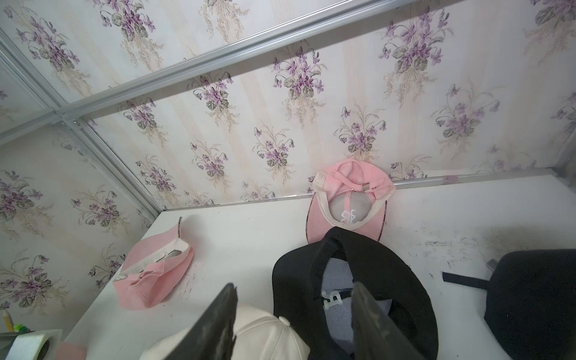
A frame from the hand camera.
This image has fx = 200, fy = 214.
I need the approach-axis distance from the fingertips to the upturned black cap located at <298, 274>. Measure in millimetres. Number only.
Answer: 197
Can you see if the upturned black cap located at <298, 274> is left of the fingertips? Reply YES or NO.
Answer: NO
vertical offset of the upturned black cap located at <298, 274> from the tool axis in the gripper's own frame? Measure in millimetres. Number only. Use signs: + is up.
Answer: -225
